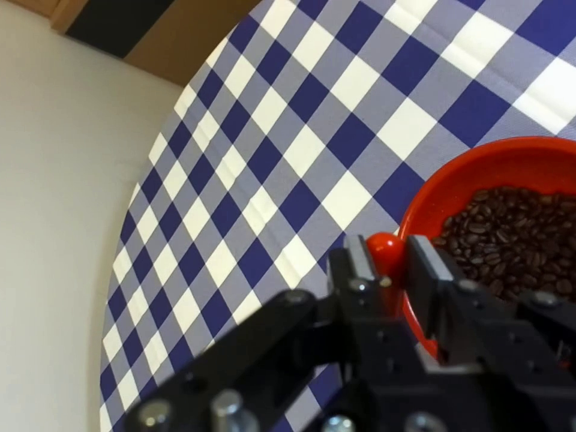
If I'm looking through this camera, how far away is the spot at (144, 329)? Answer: It's roughly 24.5 inches from the lens.
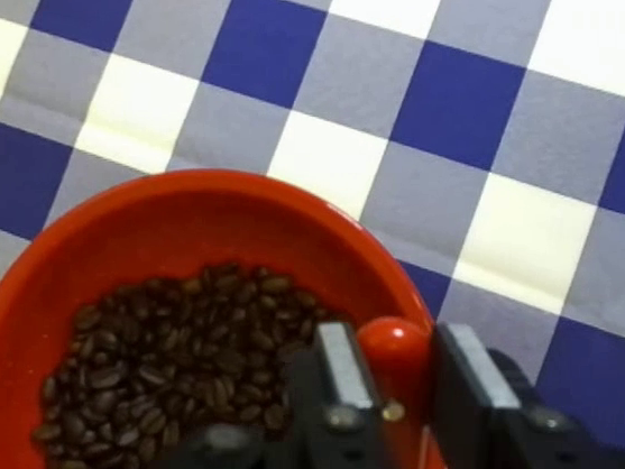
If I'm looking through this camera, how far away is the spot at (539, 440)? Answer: It's roughly 4.9 inches from the lens.
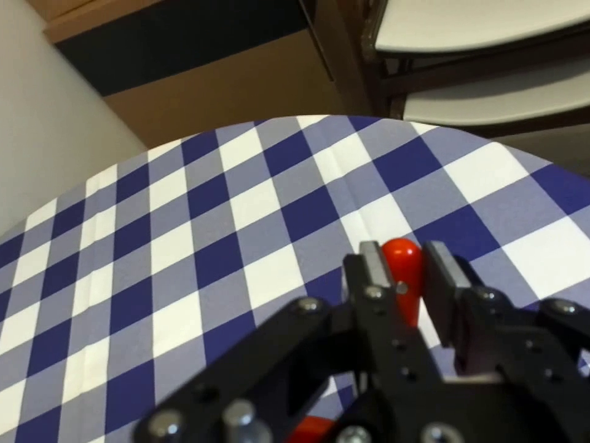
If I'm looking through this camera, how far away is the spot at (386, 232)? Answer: It's roughly 12.7 inches from the lens.
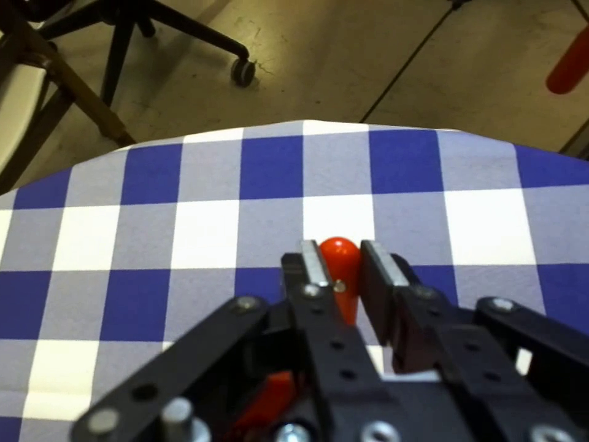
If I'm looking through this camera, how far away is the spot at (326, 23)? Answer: It's roughly 49.0 inches from the lens.
